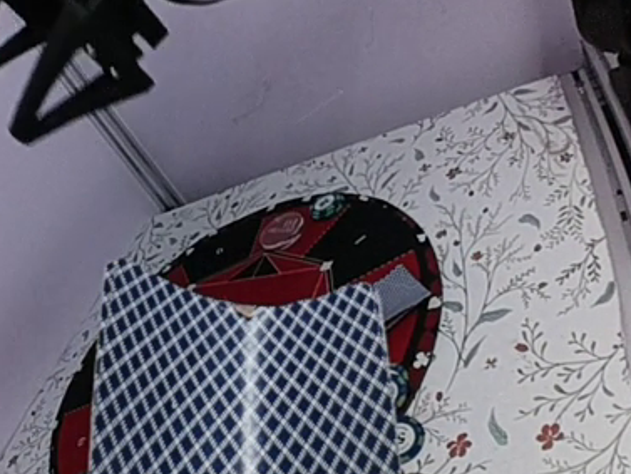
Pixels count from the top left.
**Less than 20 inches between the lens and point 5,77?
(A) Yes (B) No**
B

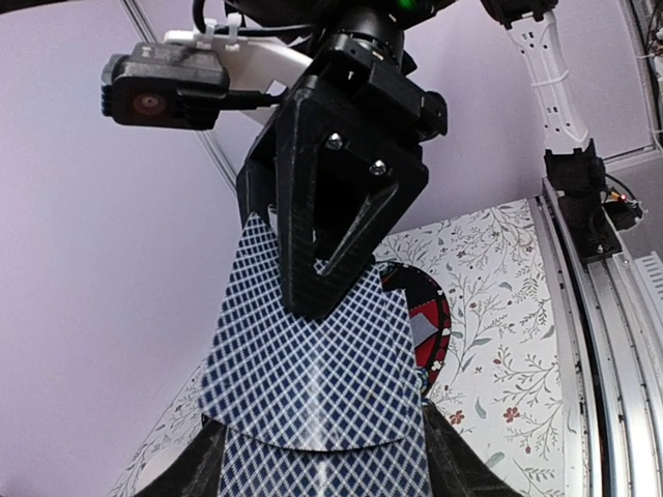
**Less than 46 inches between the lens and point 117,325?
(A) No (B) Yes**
B

